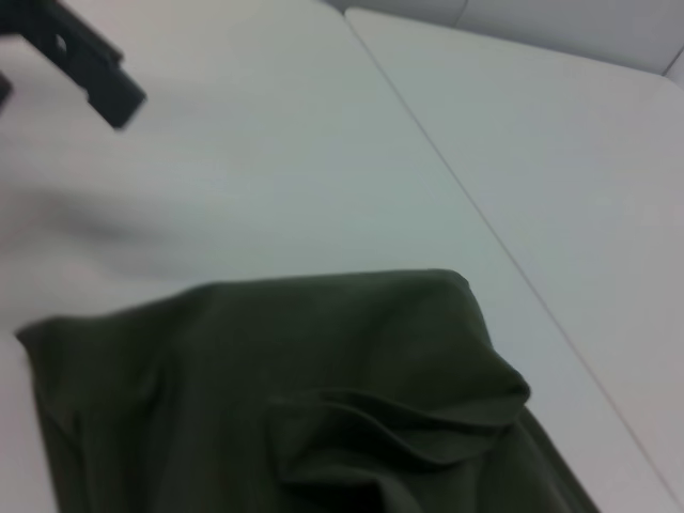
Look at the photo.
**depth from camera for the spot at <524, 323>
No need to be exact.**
0.43m

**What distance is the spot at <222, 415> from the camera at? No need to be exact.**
0.29m

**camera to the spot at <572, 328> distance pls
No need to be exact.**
0.45m

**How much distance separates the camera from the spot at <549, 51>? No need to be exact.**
0.90m

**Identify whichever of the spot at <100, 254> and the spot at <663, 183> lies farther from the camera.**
The spot at <663, 183>

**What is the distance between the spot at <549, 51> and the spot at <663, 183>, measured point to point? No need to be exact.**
0.30m

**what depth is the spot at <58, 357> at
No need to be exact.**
0.28m

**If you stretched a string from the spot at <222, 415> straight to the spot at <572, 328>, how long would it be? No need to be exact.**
0.26m

